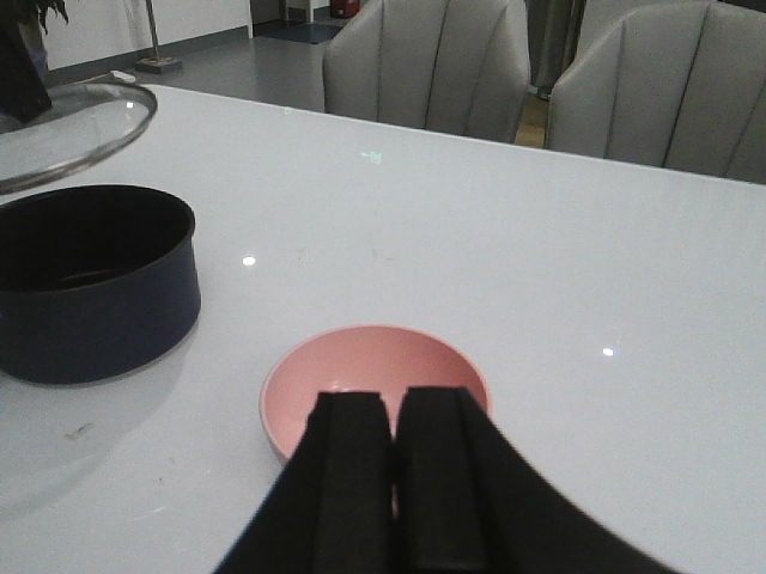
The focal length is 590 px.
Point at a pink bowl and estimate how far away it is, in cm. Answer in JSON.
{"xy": [384, 359], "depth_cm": 40.2}
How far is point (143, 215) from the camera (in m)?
0.523
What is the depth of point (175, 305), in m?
0.446
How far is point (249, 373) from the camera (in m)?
0.441
